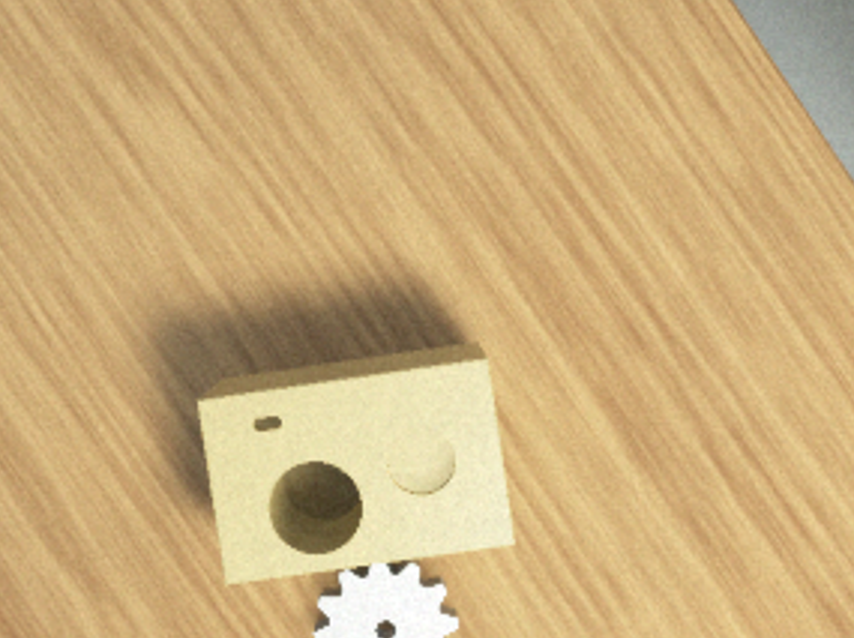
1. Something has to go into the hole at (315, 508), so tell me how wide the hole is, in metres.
0.03
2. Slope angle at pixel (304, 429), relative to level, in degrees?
0
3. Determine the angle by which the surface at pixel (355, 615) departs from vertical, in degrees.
90
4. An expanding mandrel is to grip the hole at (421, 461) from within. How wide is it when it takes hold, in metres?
0.02
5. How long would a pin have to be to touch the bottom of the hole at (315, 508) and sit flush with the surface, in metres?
0.06
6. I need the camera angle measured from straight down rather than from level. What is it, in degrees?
4
